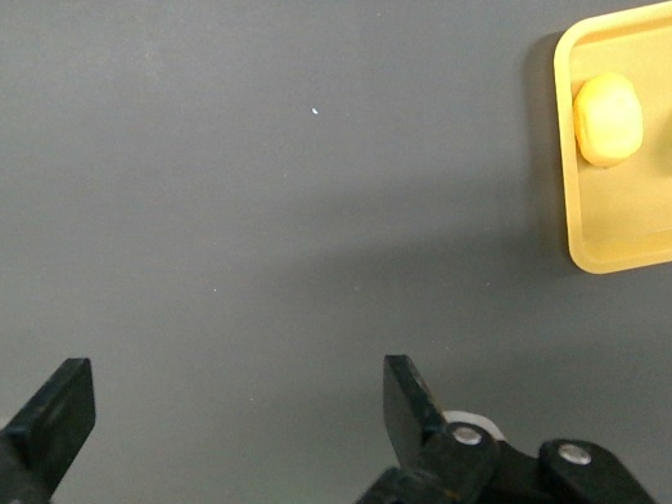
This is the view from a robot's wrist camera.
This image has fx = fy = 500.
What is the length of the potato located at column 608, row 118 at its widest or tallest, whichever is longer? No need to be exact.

Looks like 90 mm.

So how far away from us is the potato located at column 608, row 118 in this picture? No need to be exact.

The camera is 472 mm from the potato located at column 608, row 118.

